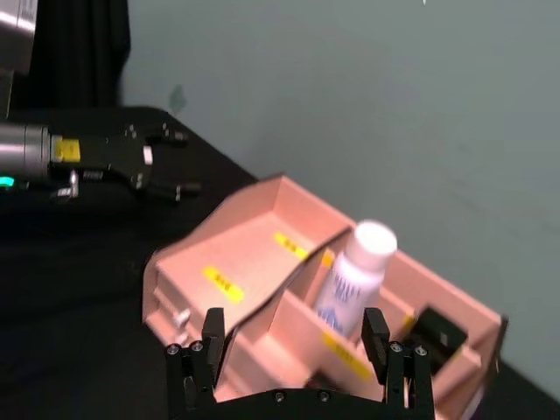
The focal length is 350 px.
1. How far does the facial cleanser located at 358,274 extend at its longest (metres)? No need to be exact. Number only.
0.10
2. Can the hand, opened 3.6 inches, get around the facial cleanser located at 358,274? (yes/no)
yes
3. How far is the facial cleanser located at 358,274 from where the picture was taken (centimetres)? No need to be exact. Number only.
27
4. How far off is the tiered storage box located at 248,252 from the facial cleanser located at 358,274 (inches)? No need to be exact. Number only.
6
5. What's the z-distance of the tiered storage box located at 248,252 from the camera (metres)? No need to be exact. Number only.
0.38
